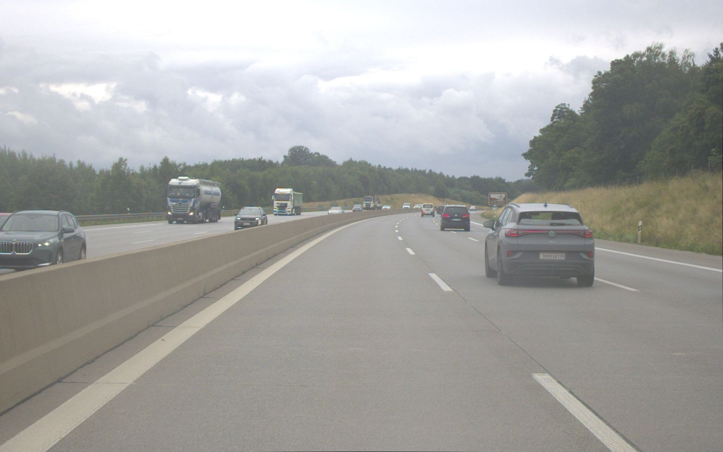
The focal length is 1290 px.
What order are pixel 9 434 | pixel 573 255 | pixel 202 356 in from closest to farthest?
pixel 9 434 → pixel 202 356 → pixel 573 255

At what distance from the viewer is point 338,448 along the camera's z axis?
8.17 m

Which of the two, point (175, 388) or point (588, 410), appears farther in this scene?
point (175, 388)

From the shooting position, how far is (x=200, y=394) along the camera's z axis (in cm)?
1023

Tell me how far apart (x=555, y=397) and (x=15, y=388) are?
4.22 m

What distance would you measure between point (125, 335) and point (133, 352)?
18.8 inches

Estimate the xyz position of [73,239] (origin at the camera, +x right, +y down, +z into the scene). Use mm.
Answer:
(-7213, 458, 32574)

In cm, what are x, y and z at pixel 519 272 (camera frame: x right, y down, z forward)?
(290, 91, 2336)

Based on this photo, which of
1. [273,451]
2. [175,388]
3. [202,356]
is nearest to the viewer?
[273,451]

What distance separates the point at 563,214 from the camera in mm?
23015

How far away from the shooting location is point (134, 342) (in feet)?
45.7

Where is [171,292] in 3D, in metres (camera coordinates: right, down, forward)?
(-2.50, 0.93, 17.16)

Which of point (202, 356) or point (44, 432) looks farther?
point (202, 356)

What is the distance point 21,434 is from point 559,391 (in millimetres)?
4491

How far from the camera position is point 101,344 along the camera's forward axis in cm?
1229

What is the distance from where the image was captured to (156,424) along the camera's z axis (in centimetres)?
893

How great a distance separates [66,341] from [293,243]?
30308 mm

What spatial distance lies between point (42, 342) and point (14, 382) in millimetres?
1127

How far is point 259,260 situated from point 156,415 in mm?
20495

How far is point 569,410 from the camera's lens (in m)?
9.82

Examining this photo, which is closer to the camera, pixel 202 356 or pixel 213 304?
pixel 202 356

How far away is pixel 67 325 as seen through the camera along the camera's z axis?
11290mm

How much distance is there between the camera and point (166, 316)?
52.6 ft
